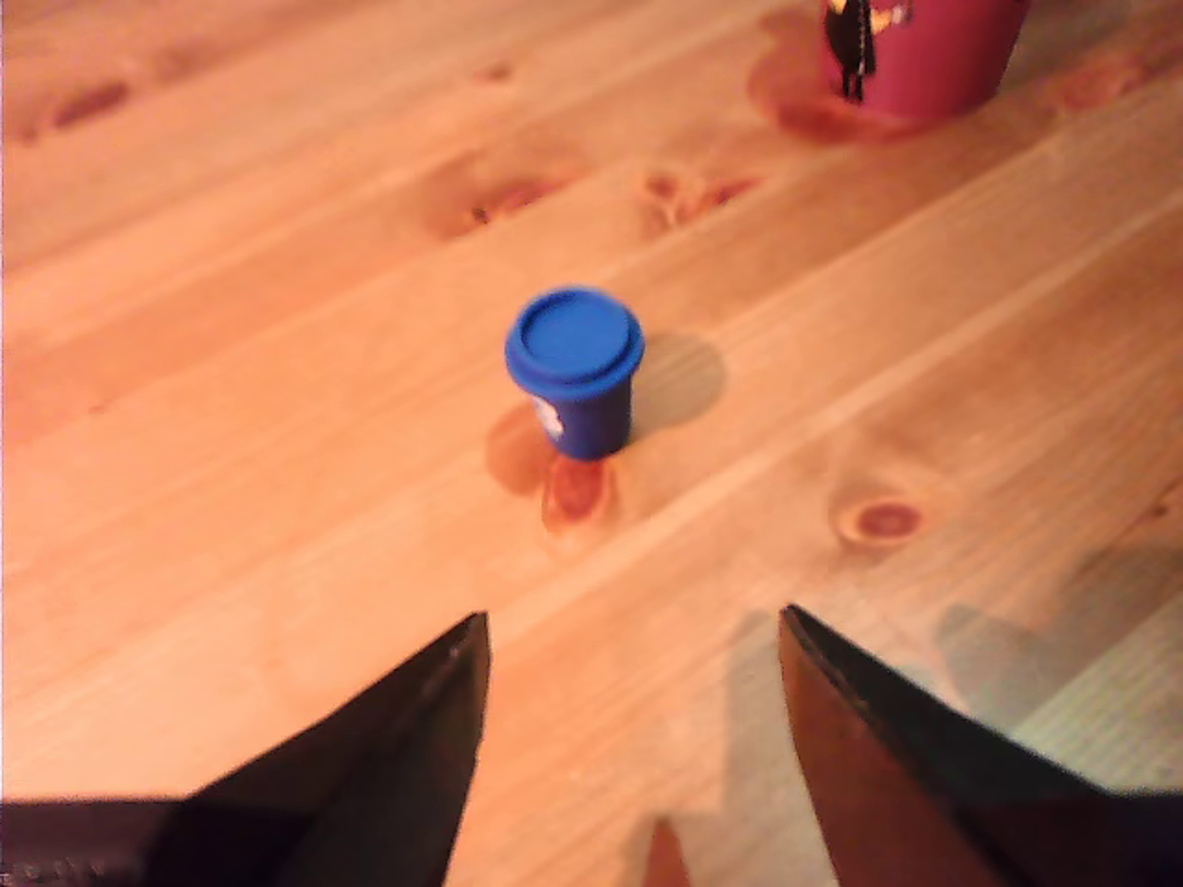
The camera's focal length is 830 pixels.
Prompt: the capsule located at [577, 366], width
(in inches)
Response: 1.3 in, roughly.

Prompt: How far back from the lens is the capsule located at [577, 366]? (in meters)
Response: Roughly 0.213 m from the viewpoint.

